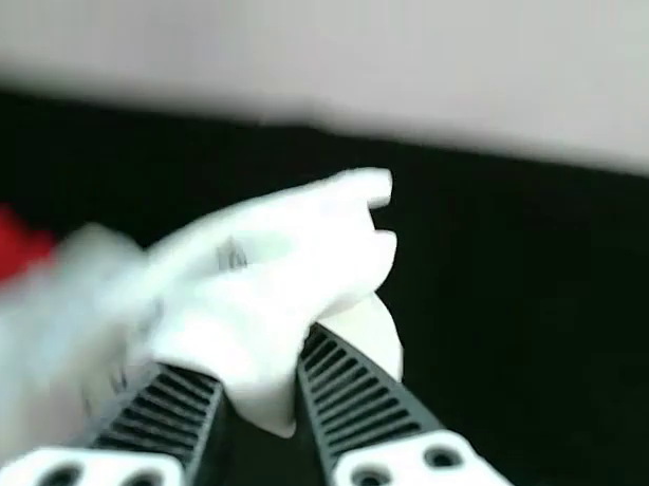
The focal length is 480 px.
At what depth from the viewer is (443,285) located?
408mm

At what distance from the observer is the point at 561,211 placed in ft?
1.431

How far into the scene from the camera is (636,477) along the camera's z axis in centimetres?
28.7

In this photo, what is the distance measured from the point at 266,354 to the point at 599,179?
17.28 inches

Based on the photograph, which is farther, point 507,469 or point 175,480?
point 507,469

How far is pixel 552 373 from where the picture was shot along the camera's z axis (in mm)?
352

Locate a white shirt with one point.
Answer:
(279, 280)

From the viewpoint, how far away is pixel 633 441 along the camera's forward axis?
11.79 inches

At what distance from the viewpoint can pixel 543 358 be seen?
36.2cm

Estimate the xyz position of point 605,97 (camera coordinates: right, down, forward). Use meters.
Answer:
(0.259, -0.134, 0.444)

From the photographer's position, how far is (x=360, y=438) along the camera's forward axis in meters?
0.084

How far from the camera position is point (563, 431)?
32.5 centimetres

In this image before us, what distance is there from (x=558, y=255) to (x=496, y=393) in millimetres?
135

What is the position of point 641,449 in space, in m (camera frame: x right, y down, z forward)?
(0.195, 0.127, 0.295)

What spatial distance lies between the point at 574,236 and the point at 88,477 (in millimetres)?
431

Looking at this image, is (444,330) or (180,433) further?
(444,330)

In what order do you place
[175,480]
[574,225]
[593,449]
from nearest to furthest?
[175,480] → [593,449] → [574,225]

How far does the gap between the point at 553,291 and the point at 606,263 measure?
0.151 feet
